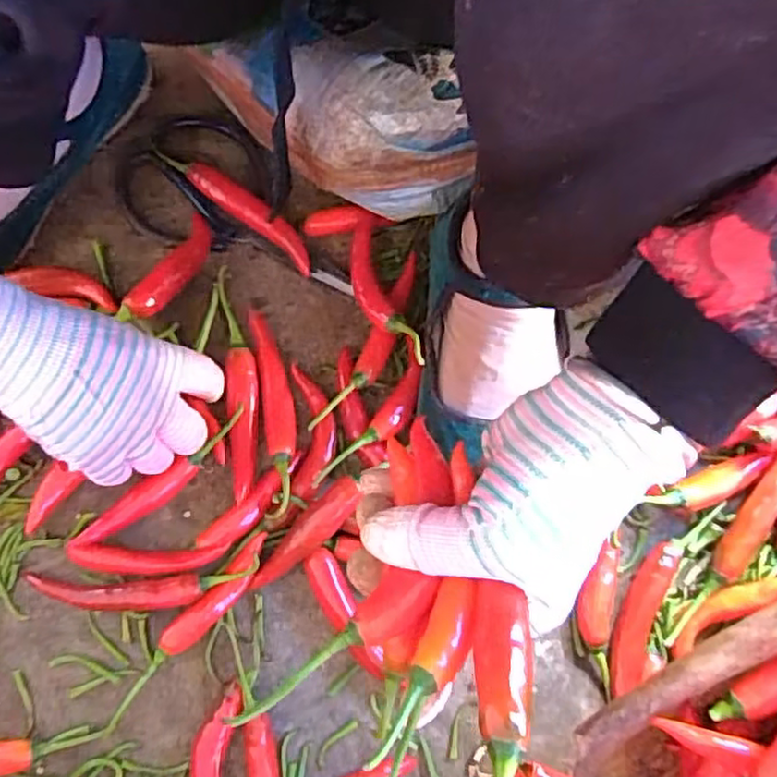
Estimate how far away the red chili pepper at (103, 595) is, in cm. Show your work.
Edge pixels: (32, 587), (201, 587)
Actual size: about 9.9 cm
Apparent size = 201 - 32 = 169 px
Focal length: about 680 px
Depth = focal length * actual size / apparent size = 680 * 9.9 / 169 = 39.8 cm
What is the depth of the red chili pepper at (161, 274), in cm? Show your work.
Edge pixels: (205, 221), (123, 318)
Actual size: about 8.3 cm
Apparent size = sqrt((205 - 123)^2 + (318 - 221)^2) = 127 px
Depth = focal length * actual size / apparent size = 680 * 8.3 / 127 = 44.4 cm
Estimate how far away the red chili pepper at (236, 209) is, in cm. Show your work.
Edge pixels: (172, 161), (311, 274)
Actual size: about 12.0 cm
Apparent size = sqrt((311 - 172)^2 + (274 - 161)^2) = 179 px
Depth = focal length * actual size / apparent size = 680 * 12.0 / 179 = 45.6 cm
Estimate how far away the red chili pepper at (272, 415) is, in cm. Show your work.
Edge pixels: (256, 310), (284, 514)
Actual size: about 12.6 cm
Apparent size = sqrt((284 - 256)^2 + (514 - 310)^2) = 206 px
Depth = focal length * actual size / apparent size = 680 * 12.6 / 206 = 41.6 cm
